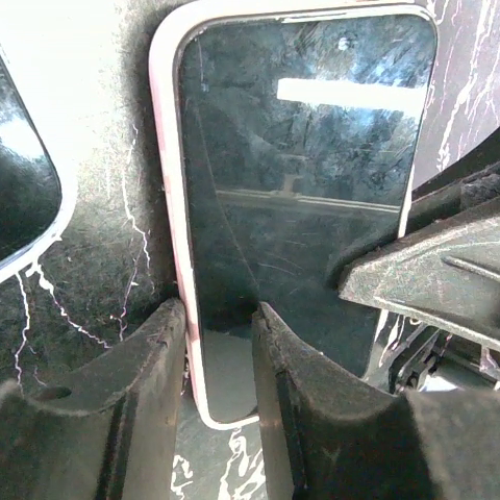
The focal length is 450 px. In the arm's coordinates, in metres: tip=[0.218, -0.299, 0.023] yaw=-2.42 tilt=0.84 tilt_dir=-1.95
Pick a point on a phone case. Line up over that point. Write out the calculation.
Phone case: pixel (179, 221)
Spot straight below the gripper: (215, 308)
Error right in the picture ≈ -0.012 m
Error up in the picture ≈ 0.036 m
Picture right, in the arm's axes = (cos(yaw), sin(yaw)) = (cos(-2.42), sin(-2.42)) = (-0.751, -0.661)
Picture up, in the arm's axes = (-sin(yaw), cos(yaw)) = (0.661, -0.751)
Move = error right × picture right + error up × picture up = -0.012 × (-0.751, -0.661) + 0.036 × (0.661, -0.751) = (0.033, -0.019) m
New position = tip + move = (0.218, -0.299) + (0.033, -0.019) = (0.251, -0.318) m
Distance to move = √(0.033² + (-0.019)²) = 0.038 m
Lined up already (within 0.02 m)? 0.038 ≥ 0.02, so no
